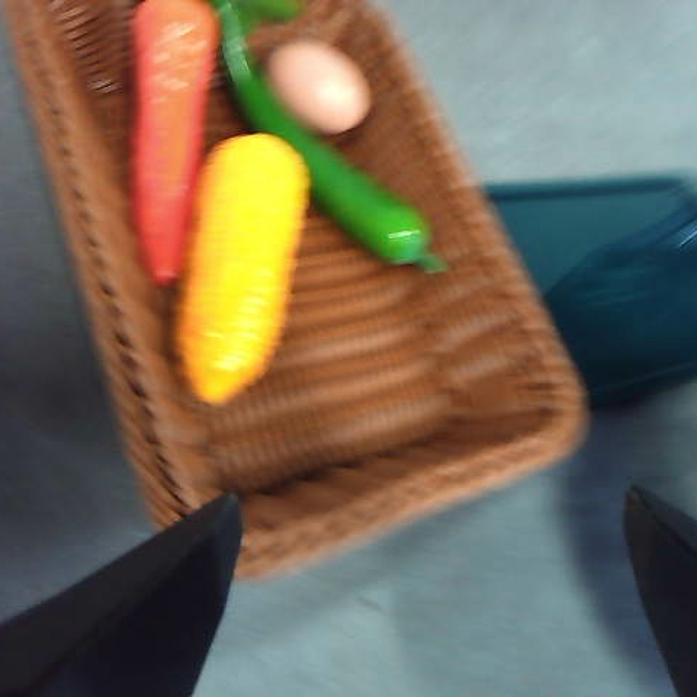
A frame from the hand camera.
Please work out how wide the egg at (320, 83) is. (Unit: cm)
about 6.0 centimetres
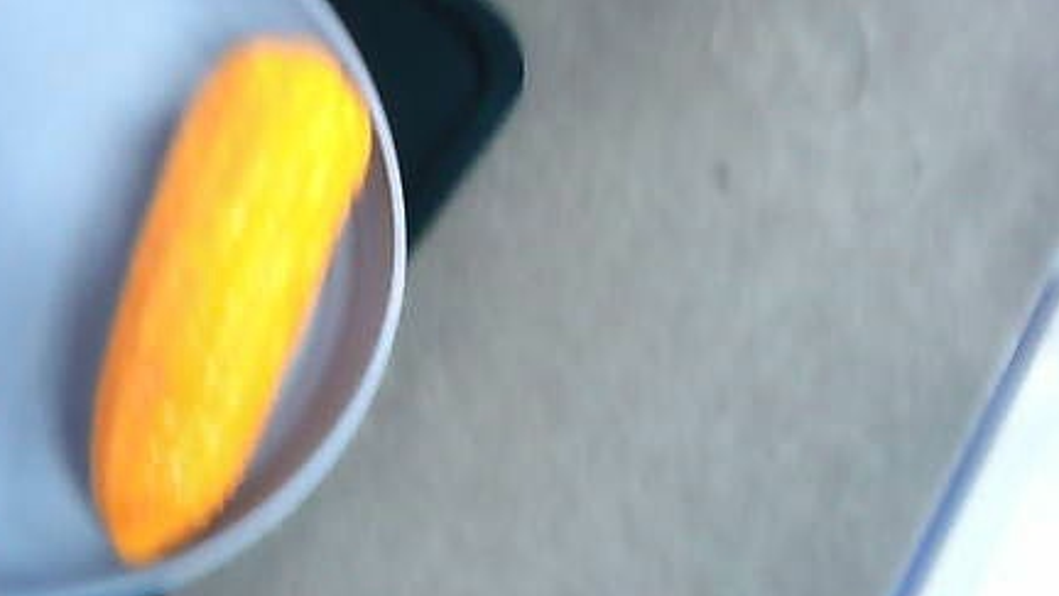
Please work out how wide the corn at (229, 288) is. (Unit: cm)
about 4.8 centimetres
